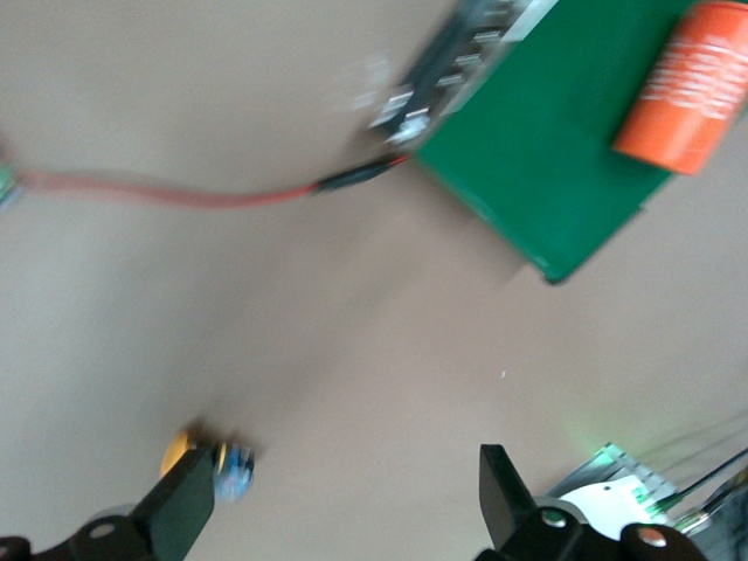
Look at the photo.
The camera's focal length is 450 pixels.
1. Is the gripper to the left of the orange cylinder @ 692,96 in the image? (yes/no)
Yes
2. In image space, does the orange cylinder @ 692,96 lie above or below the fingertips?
Above
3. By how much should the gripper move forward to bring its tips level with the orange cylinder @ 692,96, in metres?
0.10
